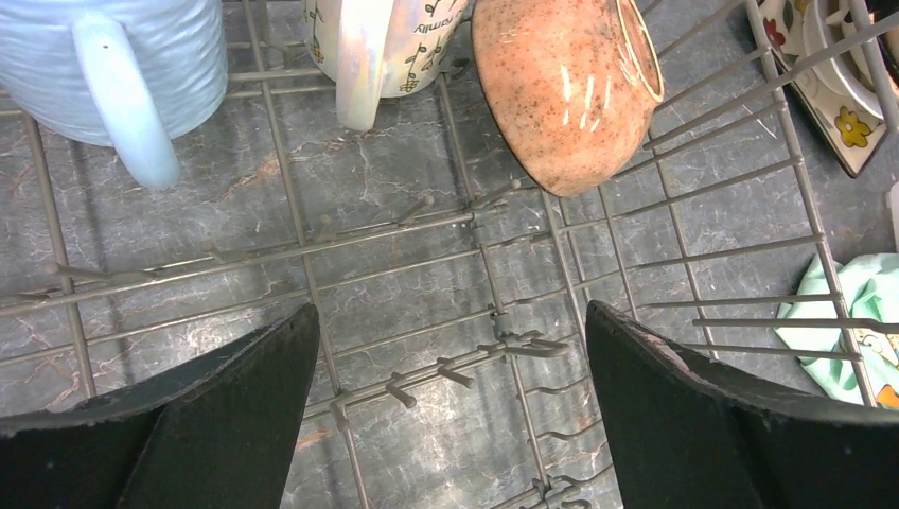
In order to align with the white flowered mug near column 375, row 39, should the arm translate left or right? left
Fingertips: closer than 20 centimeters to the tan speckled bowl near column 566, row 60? yep
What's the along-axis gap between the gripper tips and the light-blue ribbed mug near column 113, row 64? ~6.3 centimeters
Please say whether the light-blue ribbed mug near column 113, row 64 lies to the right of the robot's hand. nope
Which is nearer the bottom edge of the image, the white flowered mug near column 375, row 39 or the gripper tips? the gripper tips
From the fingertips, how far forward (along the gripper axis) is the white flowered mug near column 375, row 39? ~9.7 centimeters
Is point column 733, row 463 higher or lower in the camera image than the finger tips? lower
